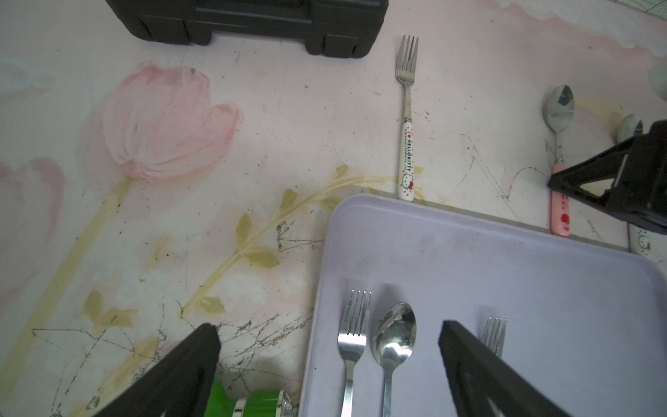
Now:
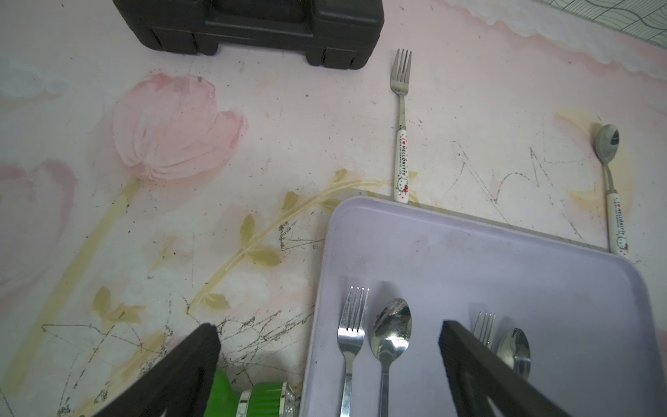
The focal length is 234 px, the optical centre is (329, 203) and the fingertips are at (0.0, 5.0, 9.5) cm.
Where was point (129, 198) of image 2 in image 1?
[120, 197]
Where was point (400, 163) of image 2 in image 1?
[405, 158]
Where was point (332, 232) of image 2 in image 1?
[332, 232]
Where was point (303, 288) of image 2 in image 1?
[302, 291]
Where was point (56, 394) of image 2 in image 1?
[47, 401]
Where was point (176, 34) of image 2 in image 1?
[166, 22]
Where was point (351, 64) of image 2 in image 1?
[352, 52]
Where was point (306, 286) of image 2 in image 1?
[305, 289]
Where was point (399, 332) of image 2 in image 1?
[403, 337]
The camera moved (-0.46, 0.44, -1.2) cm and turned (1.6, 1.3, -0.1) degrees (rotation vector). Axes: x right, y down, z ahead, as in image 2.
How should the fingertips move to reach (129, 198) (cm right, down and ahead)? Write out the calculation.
Match in image 1: (120, 197)
Lens distortion: small
With the camera's turn undone = (120, 197) rotated by (-1.6, -1.3, 0.1) degrees = (110, 203)
Parallax in x = 110 - 129 = -19 px
Pixels from centre = 110 - 329 = -219 px
Depth = (focal length * move right - pixels from centre * move ahead) / parallax = (234 * (-0.46) - (-219) * (-1.2)) / (-19) = (-107.64 - 262.8) / (-19) = -370.44 / (-19) = 19.5 cm
Right of the camera = (x - centre x) * depth / focal length = (129 - 329) * 19.5 / 234 = -16.7 cm
Down from the camera = (y - centre y) * depth / focal length = (198 - 203) * 19.5 / 234 = -0.4 cm
From the fingertips = (right, down, depth) - fingertips = (-16.7, -0.4, 19.5) - (0.0, 5.0, 9.5) = (-16.7, -5.4, 10.0) cm
Would closing now pinch that exact spot? no
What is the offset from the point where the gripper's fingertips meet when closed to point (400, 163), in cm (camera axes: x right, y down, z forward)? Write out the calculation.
Match in image 1: (405, 158)
Lens distortion: small
With the camera's turn undone = (405, 158) rotated by (-1.6, -1.3, 0.1) degrees = (399, 165)
Parallax in y = 165 - 163 = 2 px, too small to triangulate
Depth ~ 24.9 cm
Right of the camera ~ 7.5 cm
Down from the camera ~ -4.0 cm
From the fingertips = (right, down, depth) - fingertips = (7.5, -4.0, 24.9) - (0.0, 5.0, 9.5) = (7.5, -9.0, 15.4) cm
Would closing now pinch that exact spot? no
